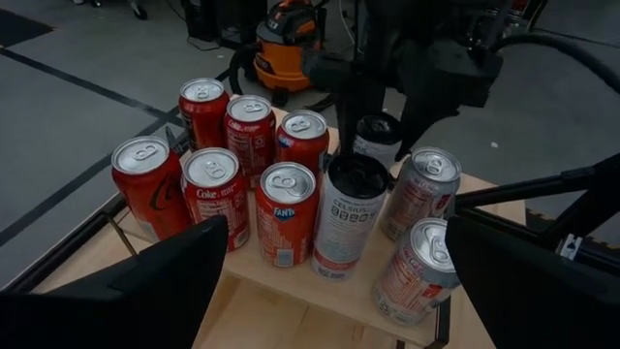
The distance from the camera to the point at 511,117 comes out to 7.8 ft.
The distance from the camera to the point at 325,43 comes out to 8.9 ft.
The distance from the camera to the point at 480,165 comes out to 6.4 ft.
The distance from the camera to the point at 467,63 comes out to 0.8 ft.
